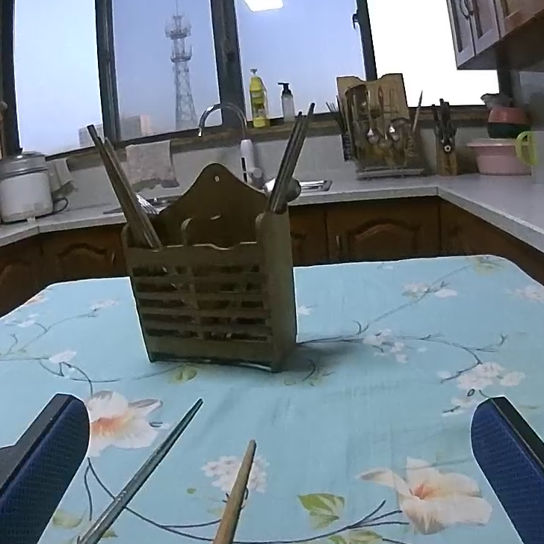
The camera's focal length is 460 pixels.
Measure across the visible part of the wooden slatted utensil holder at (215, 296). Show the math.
Actual size: about 18.6 cm
Opposite edges: (201, 172), (215, 361)
Size in the image = sqrt((215 - 201)^2 + (361 - 172)^2) = 190 px
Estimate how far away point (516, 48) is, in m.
1.34
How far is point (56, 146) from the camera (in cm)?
223.3
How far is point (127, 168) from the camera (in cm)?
201.3
